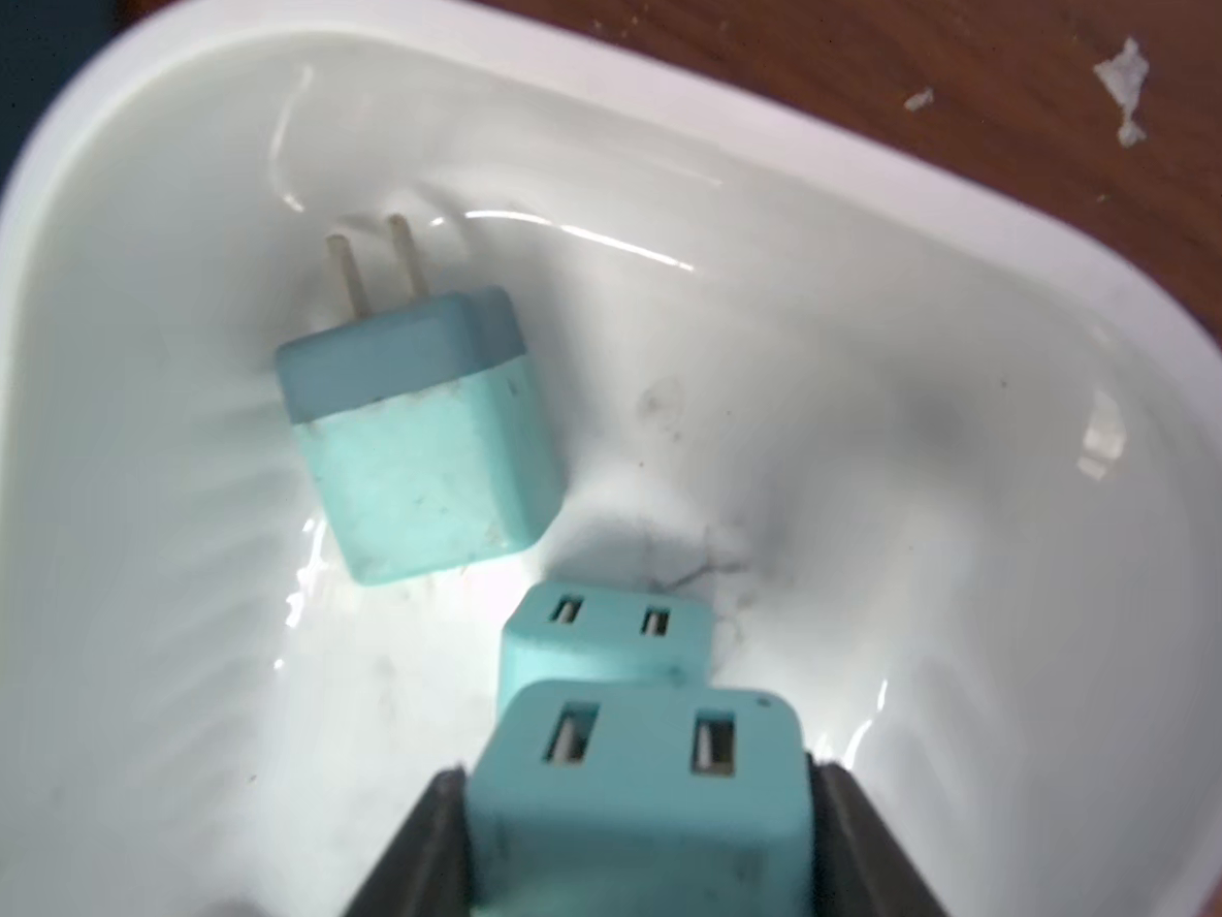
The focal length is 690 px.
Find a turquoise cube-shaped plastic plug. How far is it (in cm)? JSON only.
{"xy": [638, 809], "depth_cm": 7.4}
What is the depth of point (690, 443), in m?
0.15
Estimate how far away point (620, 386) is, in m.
0.14
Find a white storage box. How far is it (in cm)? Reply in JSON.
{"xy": [900, 425], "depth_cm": 13.9}
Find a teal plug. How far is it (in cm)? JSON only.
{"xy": [412, 391], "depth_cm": 12.5}
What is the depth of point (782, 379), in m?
0.14
